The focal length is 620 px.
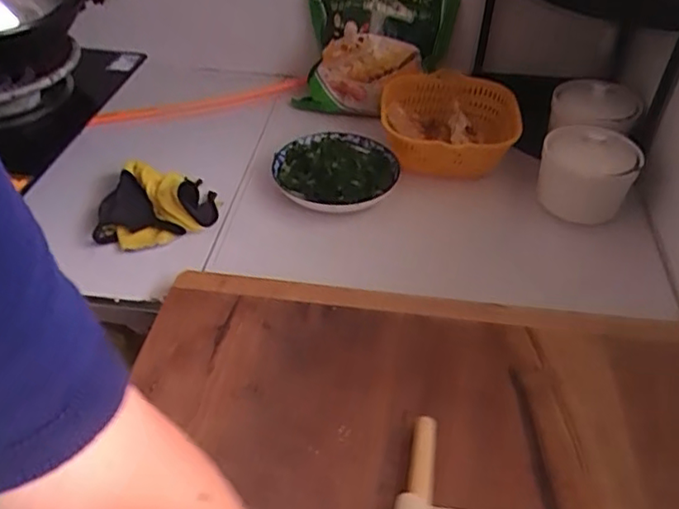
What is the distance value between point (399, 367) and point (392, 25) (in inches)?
25.36

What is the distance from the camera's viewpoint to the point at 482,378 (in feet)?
2.024

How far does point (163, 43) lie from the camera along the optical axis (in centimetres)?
109.3

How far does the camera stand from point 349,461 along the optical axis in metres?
0.550

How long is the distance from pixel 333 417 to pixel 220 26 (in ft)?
2.634

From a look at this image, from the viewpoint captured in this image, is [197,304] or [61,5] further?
[61,5]

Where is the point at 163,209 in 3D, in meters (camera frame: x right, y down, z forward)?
(-0.230, -0.058, 0.808)

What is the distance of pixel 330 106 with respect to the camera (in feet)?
3.485

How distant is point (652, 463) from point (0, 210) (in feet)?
1.854

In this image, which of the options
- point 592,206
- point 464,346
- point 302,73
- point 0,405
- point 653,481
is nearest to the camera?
point 0,405

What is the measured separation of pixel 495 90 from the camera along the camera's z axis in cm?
99.5

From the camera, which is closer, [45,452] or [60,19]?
[45,452]

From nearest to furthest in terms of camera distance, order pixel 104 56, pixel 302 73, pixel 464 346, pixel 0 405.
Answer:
pixel 0 405, pixel 464 346, pixel 104 56, pixel 302 73

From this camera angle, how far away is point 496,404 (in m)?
0.593

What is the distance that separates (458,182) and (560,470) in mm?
487

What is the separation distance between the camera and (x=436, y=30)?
3.545 feet

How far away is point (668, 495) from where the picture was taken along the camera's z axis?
1.747 ft

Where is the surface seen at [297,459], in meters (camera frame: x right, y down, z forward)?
(-0.038, 0.185, 0.559)

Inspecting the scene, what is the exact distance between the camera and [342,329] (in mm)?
671

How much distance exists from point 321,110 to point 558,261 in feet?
1.534

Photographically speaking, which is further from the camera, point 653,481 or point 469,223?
point 469,223

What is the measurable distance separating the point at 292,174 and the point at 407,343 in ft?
1.064

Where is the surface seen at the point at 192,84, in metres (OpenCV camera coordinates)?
(-0.265, -0.306, 1.111)
